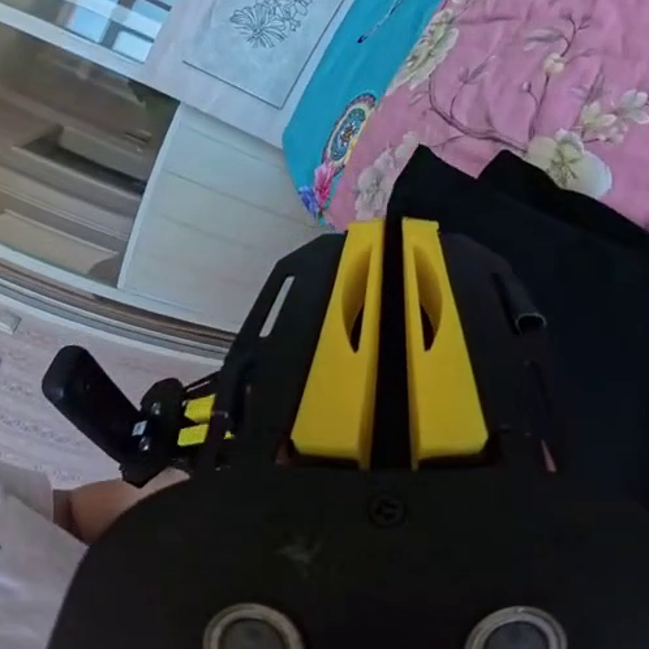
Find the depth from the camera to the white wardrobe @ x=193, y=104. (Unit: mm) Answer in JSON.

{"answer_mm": 1033}

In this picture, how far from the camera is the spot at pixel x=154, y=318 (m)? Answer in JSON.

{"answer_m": 1.689}

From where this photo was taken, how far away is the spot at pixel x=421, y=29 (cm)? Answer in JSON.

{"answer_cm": 54.6}

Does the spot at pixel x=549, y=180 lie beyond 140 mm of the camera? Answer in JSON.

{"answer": true}

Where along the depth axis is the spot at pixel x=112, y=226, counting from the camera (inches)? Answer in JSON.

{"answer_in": 96.5}

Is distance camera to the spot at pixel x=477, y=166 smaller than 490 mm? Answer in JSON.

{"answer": true}

